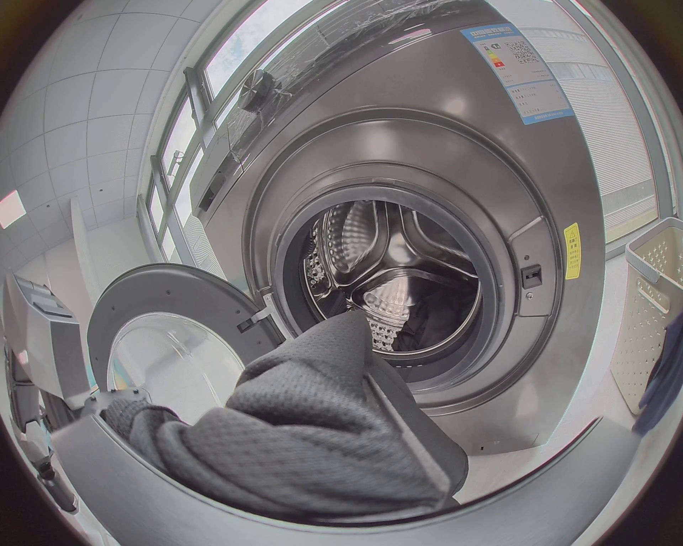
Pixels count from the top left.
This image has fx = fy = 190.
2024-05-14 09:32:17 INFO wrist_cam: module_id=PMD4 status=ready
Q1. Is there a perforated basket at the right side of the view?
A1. Yes, there is.

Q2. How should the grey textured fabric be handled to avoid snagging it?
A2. Gather loose edges and move it gently.

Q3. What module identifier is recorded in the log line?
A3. The recorded module identifier is PMD4.

Q4. What's the distance to the drum at pixel column 427, row 319 from the camera position? Report lengths in mm. No need to be exact. Number only.
A4. 370

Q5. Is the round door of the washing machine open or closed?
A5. It is open.

